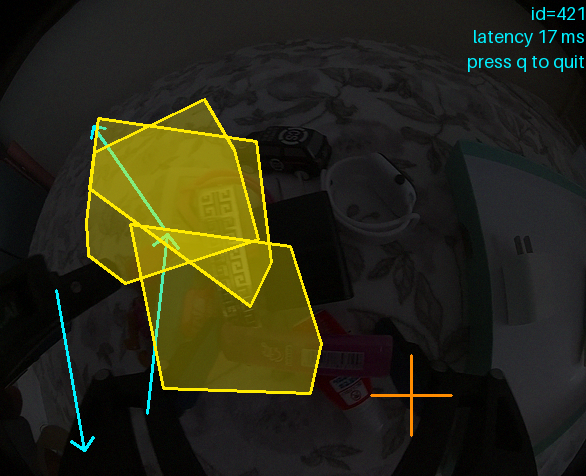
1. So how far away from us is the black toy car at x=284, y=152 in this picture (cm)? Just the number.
14
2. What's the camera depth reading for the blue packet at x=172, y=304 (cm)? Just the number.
10
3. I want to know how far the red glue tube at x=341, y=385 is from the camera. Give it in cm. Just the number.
9
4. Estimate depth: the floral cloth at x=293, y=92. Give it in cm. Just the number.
18
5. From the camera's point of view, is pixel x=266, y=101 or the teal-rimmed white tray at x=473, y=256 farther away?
pixel x=266, y=101
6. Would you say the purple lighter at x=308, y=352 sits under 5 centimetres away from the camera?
No
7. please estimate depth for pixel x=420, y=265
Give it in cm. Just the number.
12
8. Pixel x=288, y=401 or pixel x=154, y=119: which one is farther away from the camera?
pixel x=154, y=119
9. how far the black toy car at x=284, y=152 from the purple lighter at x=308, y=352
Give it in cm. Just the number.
12
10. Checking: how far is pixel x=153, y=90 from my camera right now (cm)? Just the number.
29
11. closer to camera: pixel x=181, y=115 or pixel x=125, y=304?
pixel x=125, y=304
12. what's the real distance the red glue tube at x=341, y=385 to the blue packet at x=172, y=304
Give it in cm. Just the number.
9
